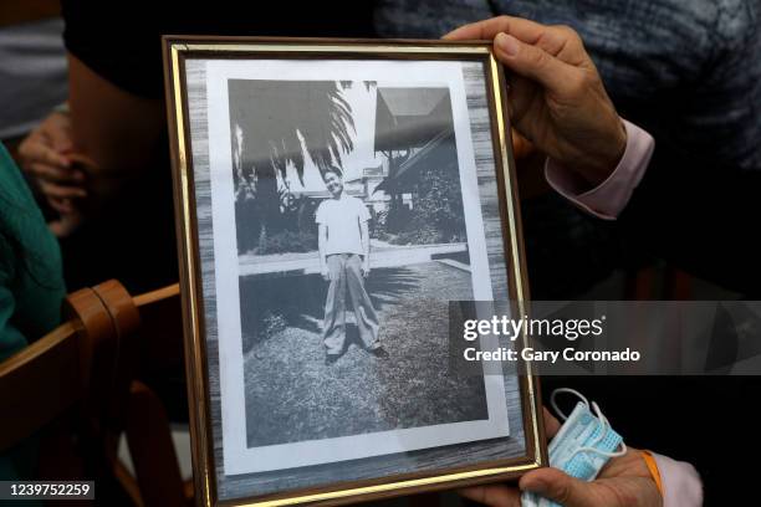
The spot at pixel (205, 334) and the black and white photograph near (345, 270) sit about 86 millimetres from each other.
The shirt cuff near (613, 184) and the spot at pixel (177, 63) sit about 360 millimetres from each other.
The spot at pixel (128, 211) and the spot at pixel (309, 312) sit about 427 millimetres from each other.
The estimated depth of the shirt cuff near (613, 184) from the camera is 791 millimetres.
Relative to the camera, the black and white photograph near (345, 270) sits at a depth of 597 millimetres.
